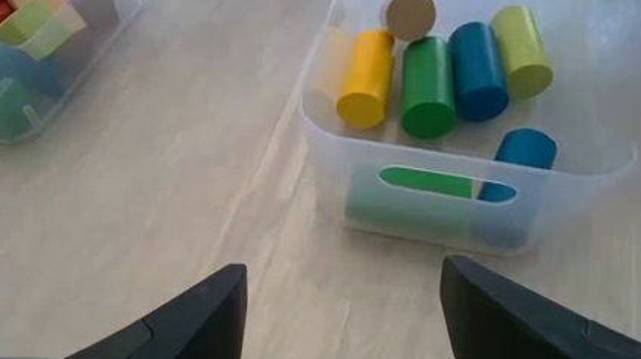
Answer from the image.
Edge to edge, the blue cylinder at (477,60) spans 2.7 centimeters.
To fit around the green cylinder at (426,63), the fingers should spread 2.8 centimeters.
A grasp on the yellow cylinder at (363,95) requires a jaw opening of about 2.5 centimeters.
